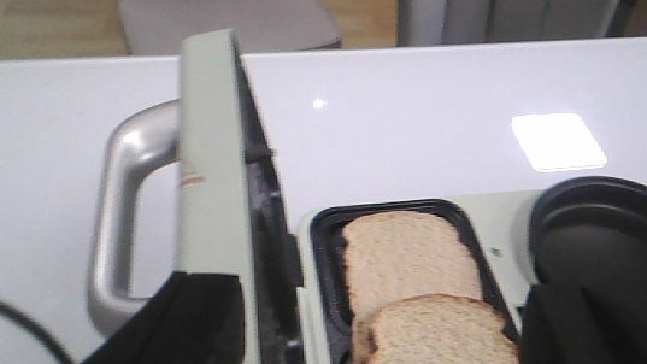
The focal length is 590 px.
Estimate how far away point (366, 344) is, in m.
0.39
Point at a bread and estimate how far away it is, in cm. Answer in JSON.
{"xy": [403, 253], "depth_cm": 45.6}
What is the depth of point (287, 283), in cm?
35.4
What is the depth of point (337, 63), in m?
0.75
